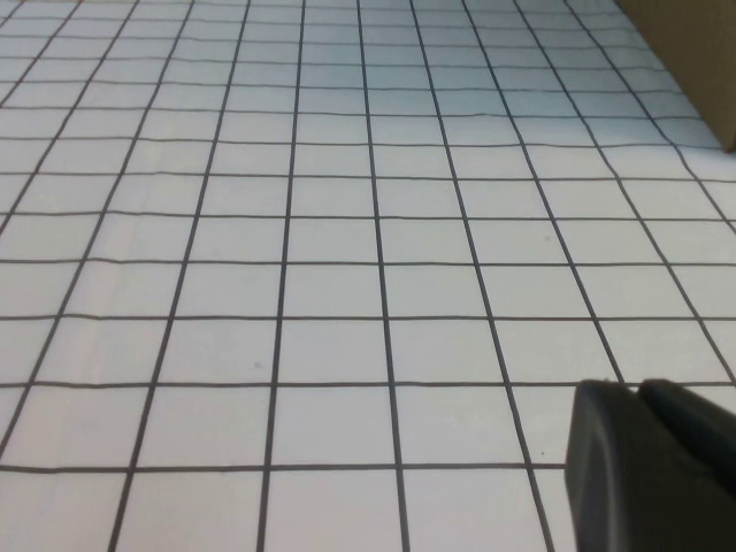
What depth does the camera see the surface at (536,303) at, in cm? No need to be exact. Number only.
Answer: 32
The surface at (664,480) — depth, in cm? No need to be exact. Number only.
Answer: 8
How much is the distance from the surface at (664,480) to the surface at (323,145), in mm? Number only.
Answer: 363
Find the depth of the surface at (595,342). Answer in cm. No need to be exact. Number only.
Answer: 30
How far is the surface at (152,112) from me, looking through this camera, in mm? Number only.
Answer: 450
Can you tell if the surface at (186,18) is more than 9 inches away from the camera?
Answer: yep
